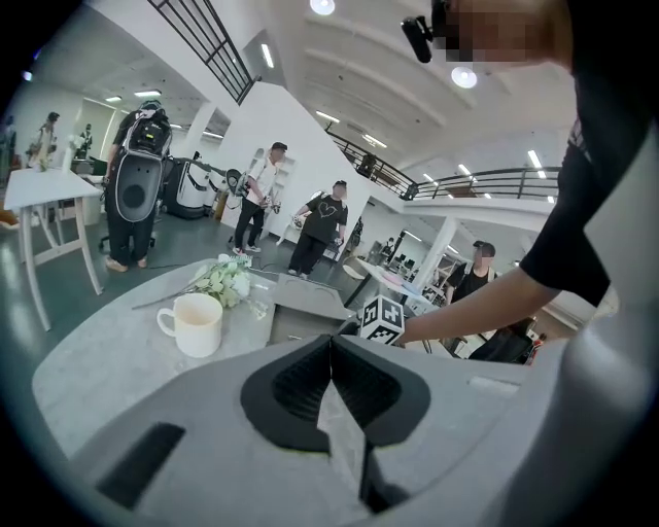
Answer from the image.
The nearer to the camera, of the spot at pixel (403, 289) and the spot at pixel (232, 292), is the spot at pixel (232, 292).
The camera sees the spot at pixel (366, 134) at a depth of 6.42m.
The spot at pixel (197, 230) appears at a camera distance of 2.17m.
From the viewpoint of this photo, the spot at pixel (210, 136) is 3.45m away.
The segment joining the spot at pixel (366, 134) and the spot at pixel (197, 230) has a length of 8.26m.
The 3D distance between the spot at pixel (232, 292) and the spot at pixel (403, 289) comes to 1.42m.
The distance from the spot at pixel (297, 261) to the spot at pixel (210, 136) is 5.29m.
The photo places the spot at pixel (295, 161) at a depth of 3.13m.
